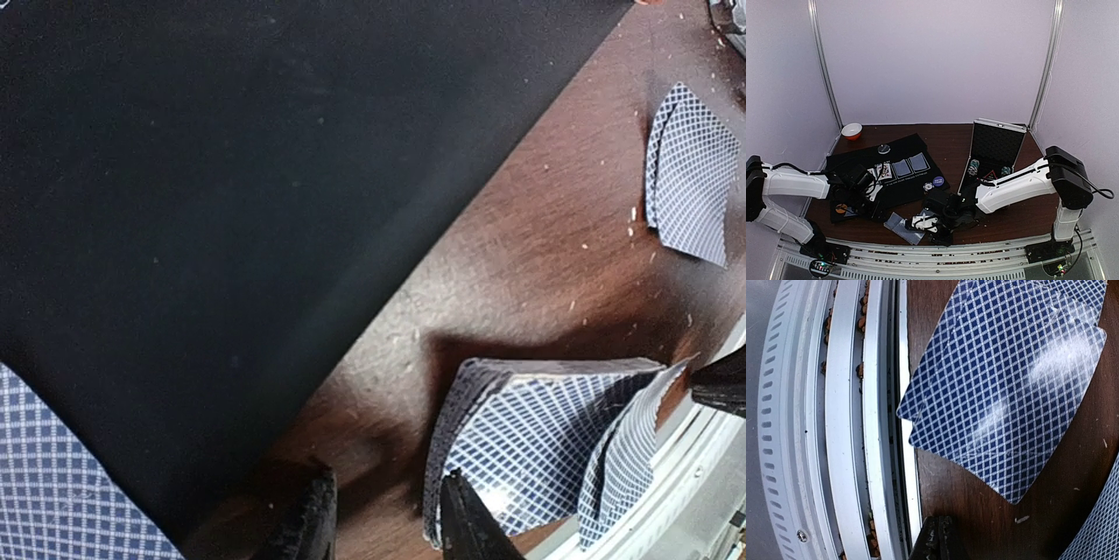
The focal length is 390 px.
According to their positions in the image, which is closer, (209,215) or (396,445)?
(209,215)

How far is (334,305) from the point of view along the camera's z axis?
0.246 ft

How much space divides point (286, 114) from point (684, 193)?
0.165m

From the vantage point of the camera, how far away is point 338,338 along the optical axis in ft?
0.255

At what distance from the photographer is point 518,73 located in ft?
0.275

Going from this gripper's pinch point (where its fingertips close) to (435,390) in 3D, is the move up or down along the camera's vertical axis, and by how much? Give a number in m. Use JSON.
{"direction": "up", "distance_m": 0.026}

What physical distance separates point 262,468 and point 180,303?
48 millimetres

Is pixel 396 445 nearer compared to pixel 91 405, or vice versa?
pixel 91 405

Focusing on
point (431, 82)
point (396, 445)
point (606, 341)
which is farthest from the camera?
point (606, 341)

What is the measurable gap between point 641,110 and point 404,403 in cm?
13.6

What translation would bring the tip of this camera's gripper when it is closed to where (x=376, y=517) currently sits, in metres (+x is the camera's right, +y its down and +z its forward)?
(-0.003, 0.014, 0.009)

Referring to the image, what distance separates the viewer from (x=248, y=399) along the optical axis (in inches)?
2.80

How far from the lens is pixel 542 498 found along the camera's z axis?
106 mm

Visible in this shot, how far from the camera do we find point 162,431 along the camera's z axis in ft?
0.213

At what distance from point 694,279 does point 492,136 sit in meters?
0.150

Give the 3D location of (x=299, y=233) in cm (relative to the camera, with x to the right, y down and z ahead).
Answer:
(-1.5, -1.0, 6.9)

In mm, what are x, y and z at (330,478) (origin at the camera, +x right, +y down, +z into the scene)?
(-13, 46, 89)

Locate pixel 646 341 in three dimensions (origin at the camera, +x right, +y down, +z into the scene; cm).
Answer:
(11.3, 2.1, 14.1)

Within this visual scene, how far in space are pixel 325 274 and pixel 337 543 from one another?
8.3 centimetres

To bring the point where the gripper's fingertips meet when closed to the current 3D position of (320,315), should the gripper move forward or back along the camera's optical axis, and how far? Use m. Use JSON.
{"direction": "back", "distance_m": 0.019}

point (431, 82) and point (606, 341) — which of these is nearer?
point (431, 82)

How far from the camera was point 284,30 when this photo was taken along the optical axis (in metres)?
0.063

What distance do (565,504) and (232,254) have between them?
12.5cm

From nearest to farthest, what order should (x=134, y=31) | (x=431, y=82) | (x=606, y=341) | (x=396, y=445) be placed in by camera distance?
(x=134, y=31) < (x=431, y=82) < (x=396, y=445) < (x=606, y=341)

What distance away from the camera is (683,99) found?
0.110 metres

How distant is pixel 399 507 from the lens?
10.5 cm

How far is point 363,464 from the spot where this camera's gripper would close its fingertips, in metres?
0.010
